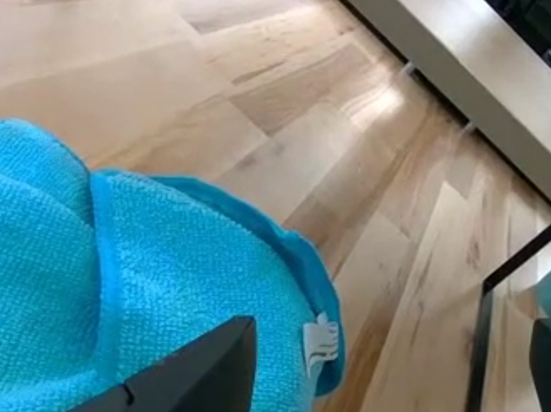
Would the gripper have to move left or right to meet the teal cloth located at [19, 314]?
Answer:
left
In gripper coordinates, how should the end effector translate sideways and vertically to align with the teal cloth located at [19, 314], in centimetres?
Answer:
11.8 left, 2.2 down
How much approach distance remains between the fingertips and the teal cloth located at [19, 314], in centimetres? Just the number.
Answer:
5.8
